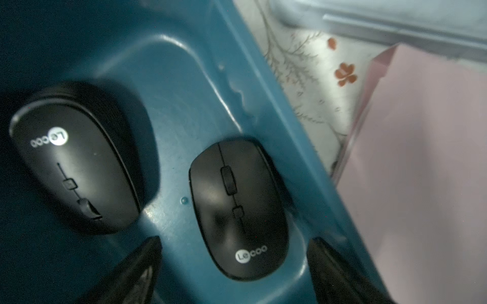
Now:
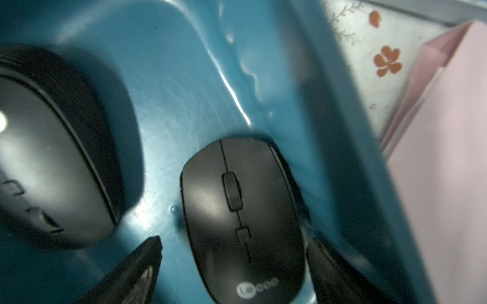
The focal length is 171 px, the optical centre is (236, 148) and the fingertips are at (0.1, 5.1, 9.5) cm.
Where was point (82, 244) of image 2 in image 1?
[115, 229]
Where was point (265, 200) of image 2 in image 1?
[254, 185]
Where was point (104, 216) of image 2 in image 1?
[132, 206]
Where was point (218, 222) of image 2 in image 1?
[219, 203]
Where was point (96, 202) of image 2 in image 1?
[126, 194]
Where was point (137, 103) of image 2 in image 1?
[154, 118]
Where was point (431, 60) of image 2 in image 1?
[377, 72]
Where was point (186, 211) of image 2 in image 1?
[194, 197]
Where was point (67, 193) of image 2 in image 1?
[106, 188]
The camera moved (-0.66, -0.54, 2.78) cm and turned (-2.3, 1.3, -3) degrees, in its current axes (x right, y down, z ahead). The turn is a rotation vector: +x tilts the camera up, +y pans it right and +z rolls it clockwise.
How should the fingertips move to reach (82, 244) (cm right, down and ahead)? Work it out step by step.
In image 1: (115, 229)
Lens distortion: small
Without the rotation = (115, 229) rotated by (2.3, -1.3, 3) degrees = (107, 216)
Disparity in y = 216 - 244 = -28 px
Pixels from centre = 216 - 148 = 68 px
Depth = (focal length * move down - pixels from centre * move ahead) / disparity = (171 * (-0.54) - 68 * 2.78) / (-28) = (-92.34 - 189.04) / (-28) = -281.38 / (-28) = 10.0 cm
Right of the camera: about -9.0 cm
Down from the camera: about 5.2 cm
From the fingertips = (right, down, depth) - fingertips = (-9.0, 5.2, 10.0) - (0.1, 5.1, 9.5) = (-9.1, 0.1, 0.5) cm
Between the fingers? no
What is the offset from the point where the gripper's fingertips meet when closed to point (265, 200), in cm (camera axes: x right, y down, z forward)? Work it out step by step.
In image 1: (254, 185)
Lens distortion: small
Without the rotation = (254, 185) rotated by (2.3, -1.3, 3) degrees = (248, 179)
Disparity in y = 179 - 200 = -21 px
Pixels from centre = 179 - 148 = 31 px
Depth = (focal length * move down - pixels from centre * move ahead) / disparity = (171 * (-0.54) - 31 * 2.78) / (-21) = (-92.34 - 86.18) / (-21) = -178.52 / (-21) = 8.5 cm
Right of the camera: about 1.4 cm
Down from the camera: about 2.4 cm
From the fingertips = (right, down, depth) - fingertips = (1.4, 2.4, 8.5) - (0.1, 5.1, 9.5) = (1.3, -2.7, -1.0) cm
Between the fingers? no
